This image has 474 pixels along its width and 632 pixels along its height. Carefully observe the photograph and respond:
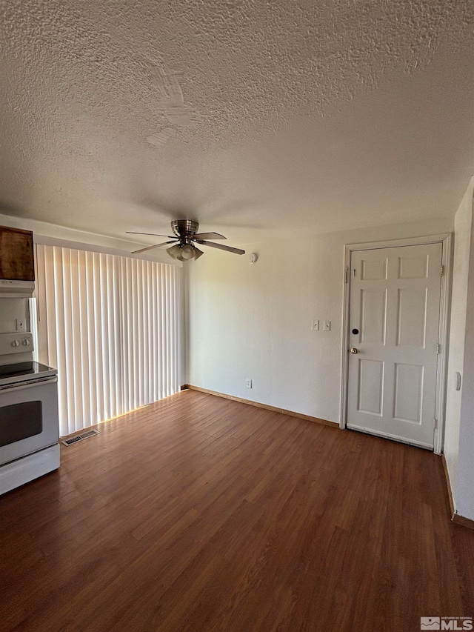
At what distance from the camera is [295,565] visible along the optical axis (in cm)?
148

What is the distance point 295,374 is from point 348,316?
1.00 meters

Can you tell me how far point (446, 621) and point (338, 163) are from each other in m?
2.39

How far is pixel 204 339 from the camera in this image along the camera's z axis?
4262 mm

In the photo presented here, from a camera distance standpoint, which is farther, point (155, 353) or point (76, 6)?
point (155, 353)

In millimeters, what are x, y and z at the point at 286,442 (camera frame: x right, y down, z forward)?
(529, 1360, 2785)

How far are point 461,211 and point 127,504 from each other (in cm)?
347

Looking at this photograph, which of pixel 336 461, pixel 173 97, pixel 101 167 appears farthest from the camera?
pixel 336 461

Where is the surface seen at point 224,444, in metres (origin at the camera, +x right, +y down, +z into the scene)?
(-0.14, 1.36, 2.73)

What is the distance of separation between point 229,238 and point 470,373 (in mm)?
2741

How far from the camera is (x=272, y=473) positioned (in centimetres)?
229

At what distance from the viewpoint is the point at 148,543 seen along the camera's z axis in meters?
1.61

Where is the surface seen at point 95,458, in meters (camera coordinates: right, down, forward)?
(-1.35, 1.37, 2.48)

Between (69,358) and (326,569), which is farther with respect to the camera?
(69,358)

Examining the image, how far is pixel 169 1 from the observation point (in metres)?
0.69

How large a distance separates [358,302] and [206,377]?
2609 mm

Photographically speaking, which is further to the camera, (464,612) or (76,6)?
(464,612)

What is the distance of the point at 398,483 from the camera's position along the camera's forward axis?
7.06 ft

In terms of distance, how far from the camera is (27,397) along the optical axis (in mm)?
2137

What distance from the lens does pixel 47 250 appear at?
8.96 feet

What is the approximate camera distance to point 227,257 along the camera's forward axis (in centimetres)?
386

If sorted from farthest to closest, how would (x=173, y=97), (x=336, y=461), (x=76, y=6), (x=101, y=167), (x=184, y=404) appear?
1. (x=184, y=404)
2. (x=336, y=461)
3. (x=101, y=167)
4. (x=173, y=97)
5. (x=76, y=6)

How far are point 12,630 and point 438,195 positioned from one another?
357 cm
